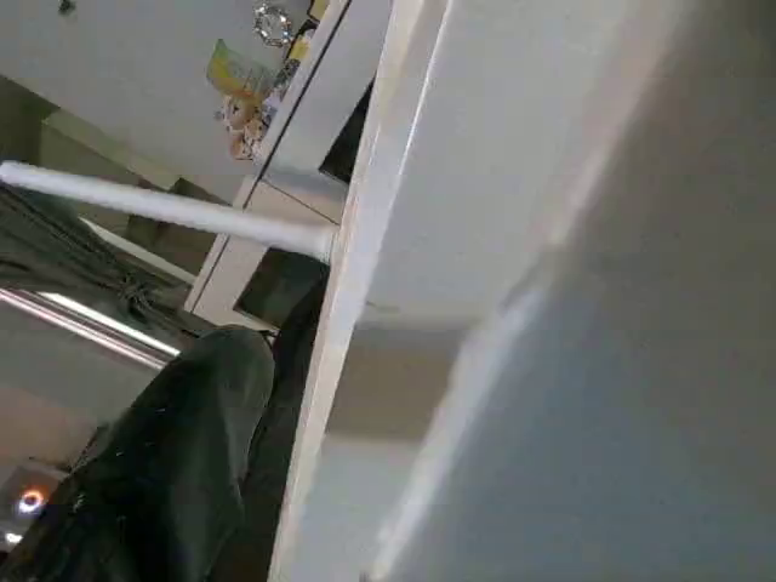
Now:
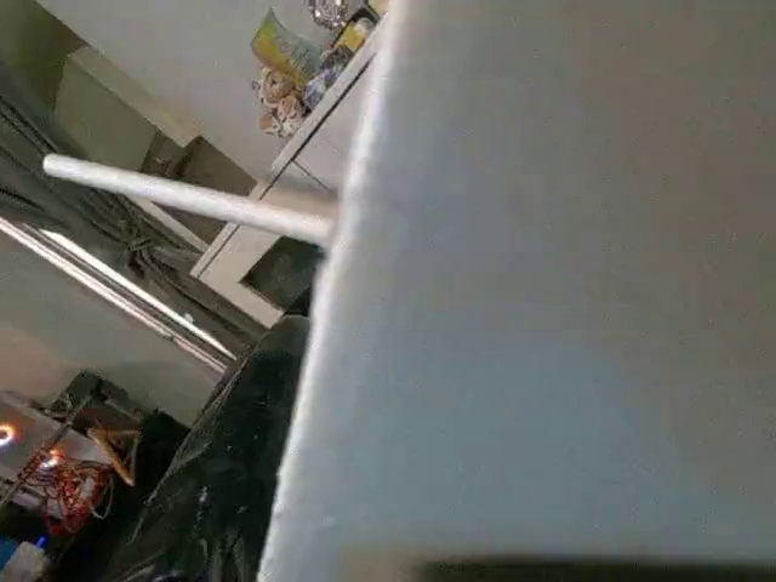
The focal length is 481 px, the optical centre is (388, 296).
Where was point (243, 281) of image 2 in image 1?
[236, 308]
